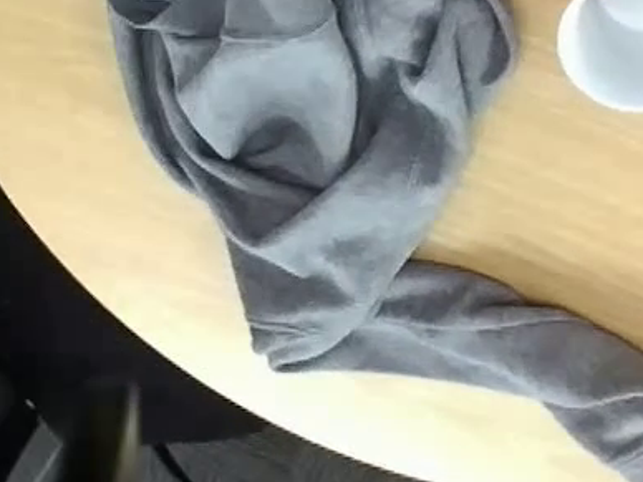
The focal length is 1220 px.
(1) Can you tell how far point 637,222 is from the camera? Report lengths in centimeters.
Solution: 90.3 centimeters.
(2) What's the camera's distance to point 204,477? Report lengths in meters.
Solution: 2.498 meters.
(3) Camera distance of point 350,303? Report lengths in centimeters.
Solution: 94.2 centimeters.
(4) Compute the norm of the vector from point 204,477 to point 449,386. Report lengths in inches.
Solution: 60.4 inches.
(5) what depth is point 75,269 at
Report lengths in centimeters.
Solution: 108.2 centimeters.
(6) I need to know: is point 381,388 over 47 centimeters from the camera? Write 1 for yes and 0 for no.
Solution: 1
